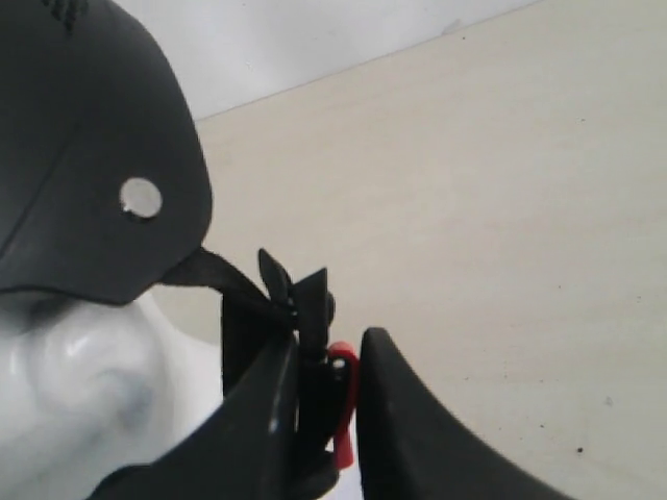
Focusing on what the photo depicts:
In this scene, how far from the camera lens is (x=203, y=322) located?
496 mm

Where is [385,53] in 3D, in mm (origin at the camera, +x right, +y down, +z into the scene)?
(60, -198, 586)

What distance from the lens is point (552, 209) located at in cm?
38.0

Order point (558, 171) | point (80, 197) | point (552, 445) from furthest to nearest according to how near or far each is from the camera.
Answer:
point (558, 171)
point (552, 445)
point (80, 197)

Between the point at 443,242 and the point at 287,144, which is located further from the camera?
the point at 287,144

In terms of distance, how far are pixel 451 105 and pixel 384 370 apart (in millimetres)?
439

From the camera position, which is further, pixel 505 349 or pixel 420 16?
pixel 420 16

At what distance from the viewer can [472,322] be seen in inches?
14.29

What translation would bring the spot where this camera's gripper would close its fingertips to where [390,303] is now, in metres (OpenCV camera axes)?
(0.047, 0.028, 0.286)

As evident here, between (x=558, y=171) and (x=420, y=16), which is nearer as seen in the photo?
(x=558, y=171)

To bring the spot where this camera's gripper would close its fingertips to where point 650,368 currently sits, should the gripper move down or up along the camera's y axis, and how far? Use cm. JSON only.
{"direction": "down", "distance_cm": 4.8}

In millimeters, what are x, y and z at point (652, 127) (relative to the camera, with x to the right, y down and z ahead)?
(232, -73, 375)

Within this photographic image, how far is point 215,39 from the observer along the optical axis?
59.1cm

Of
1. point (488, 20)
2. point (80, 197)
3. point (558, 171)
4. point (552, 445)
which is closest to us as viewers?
point (80, 197)

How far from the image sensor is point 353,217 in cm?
48.0

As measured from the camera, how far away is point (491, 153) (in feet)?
1.437

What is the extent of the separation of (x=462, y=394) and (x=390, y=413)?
280 millimetres

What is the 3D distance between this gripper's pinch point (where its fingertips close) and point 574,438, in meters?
0.238

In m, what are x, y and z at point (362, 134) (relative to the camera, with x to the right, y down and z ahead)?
(0.032, -0.098, 0.540)

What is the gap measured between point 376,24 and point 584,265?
34.0 centimetres

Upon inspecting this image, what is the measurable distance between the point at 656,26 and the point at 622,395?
0.307m

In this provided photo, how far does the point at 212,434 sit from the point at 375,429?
1.12 inches

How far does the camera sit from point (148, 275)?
0.094 m

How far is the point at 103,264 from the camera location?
88 mm

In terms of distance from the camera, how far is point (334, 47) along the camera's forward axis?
1.913ft

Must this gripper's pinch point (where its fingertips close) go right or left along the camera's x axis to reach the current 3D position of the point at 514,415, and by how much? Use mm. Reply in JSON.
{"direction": "right", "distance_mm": 112}

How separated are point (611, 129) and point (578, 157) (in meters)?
0.032
